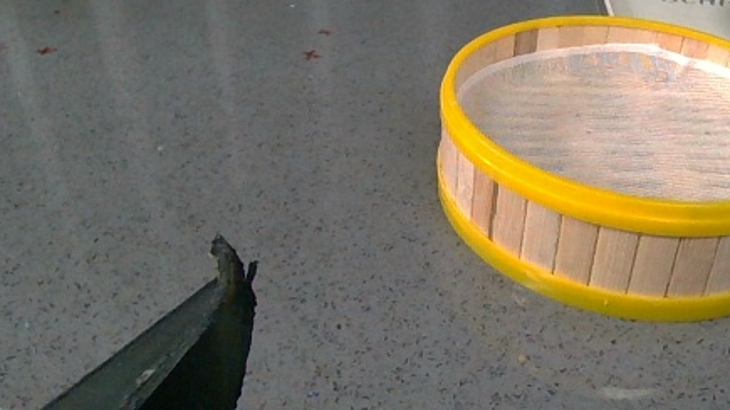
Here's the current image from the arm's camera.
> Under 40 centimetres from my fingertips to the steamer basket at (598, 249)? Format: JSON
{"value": true}
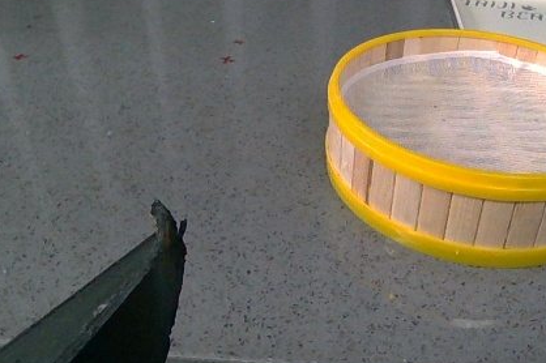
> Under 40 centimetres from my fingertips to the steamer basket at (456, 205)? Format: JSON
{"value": true}
